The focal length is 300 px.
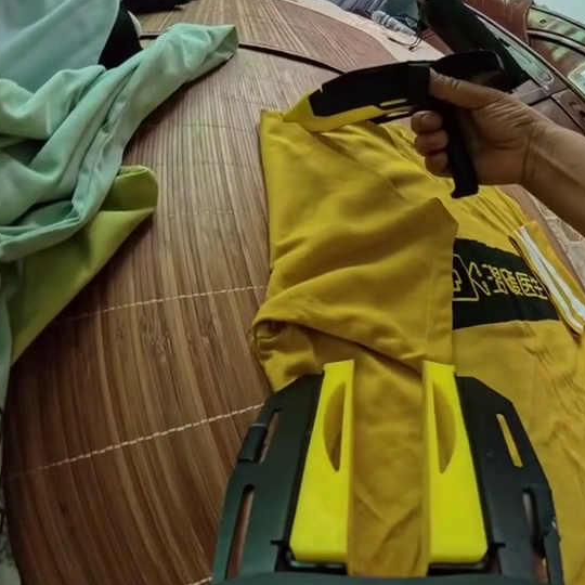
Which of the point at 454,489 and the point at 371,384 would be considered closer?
the point at 454,489

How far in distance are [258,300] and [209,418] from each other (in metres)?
0.068

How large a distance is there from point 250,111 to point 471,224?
10.69 inches

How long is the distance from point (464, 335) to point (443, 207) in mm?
134

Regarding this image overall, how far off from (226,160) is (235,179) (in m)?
0.021

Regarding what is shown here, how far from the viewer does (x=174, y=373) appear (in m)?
0.137

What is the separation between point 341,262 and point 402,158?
211 millimetres

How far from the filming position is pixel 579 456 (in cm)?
18.2

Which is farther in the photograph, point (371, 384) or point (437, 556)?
point (371, 384)

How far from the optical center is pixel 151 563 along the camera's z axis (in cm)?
8.7

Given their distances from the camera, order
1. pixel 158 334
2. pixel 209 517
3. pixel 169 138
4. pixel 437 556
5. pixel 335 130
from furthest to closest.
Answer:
1. pixel 335 130
2. pixel 169 138
3. pixel 158 334
4. pixel 209 517
5. pixel 437 556

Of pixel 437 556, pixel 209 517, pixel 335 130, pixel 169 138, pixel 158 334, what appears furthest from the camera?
pixel 335 130

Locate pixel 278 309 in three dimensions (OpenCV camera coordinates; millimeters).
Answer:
(-7, 8, 157)

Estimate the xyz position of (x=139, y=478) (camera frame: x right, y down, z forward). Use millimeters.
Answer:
(-69, 69, 107)

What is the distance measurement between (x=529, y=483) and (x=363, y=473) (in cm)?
9.2

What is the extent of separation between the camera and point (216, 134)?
240mm

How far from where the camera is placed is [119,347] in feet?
0.446

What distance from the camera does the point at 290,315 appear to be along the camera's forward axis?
0.157 m

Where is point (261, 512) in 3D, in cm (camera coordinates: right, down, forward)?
(-1.1, 5.1, 6.2)

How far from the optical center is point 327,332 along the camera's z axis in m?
0.165

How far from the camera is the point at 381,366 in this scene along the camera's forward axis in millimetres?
169

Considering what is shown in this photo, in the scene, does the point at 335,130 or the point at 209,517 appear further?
the point at 335,130

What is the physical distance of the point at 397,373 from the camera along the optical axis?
17.1 centimetres
